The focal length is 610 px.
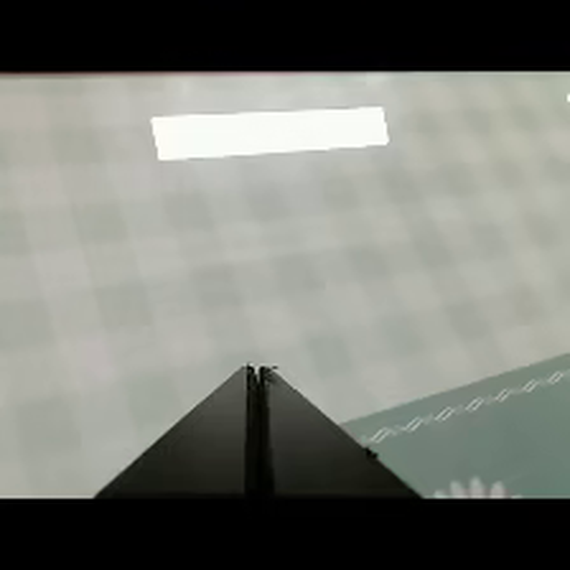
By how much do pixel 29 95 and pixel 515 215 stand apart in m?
0.48

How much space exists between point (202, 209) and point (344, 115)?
0.20 m

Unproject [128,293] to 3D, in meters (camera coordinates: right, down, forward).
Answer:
(-0.105, -0.001, 0.469)

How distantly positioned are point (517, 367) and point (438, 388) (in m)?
0.09

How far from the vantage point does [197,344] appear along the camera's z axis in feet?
1.53

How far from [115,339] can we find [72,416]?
6.3 centimetres

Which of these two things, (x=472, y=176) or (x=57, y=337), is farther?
(x=472, y=176)

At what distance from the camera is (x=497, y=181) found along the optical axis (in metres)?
0.64

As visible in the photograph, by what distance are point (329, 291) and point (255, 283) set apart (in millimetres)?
66

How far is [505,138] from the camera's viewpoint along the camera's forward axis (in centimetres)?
67.4

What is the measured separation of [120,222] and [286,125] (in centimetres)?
20.1

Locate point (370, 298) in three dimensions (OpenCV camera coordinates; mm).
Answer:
(91, 4, 535)

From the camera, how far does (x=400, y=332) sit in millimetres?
529

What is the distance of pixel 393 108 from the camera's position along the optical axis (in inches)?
25.15

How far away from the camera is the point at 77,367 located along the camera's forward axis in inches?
17.06

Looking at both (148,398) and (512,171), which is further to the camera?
(512,171)

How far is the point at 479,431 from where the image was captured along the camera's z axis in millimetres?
510

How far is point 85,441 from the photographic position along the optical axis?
1.361 ft

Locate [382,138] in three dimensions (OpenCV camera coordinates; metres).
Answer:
(0.119, -0.158, 0.618)

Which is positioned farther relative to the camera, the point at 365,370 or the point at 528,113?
the point at 528,113

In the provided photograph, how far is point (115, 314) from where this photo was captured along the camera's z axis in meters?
0.46
